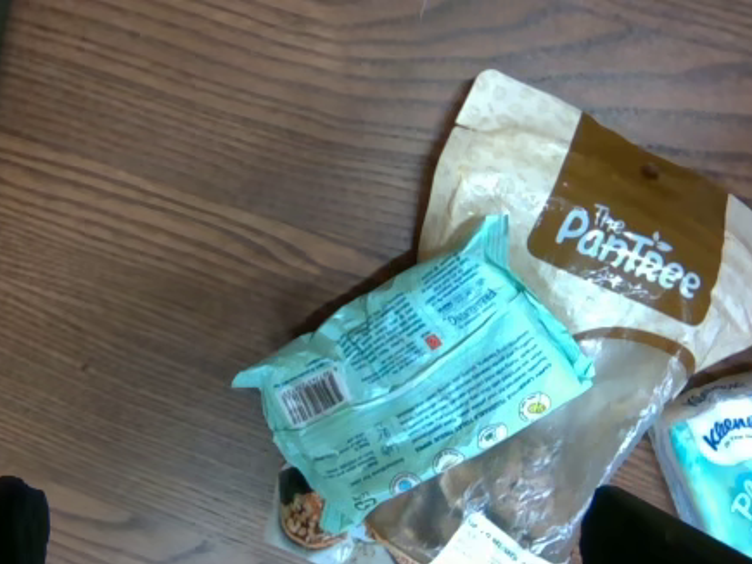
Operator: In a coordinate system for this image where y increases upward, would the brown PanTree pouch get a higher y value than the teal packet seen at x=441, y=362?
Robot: yes
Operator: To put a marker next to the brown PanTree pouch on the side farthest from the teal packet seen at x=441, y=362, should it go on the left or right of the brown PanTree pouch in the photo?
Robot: right
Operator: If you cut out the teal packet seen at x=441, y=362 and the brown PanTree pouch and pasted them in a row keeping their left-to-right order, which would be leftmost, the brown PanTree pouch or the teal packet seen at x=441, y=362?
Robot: the teal packet
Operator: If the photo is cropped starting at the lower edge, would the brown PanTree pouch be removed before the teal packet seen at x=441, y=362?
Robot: no
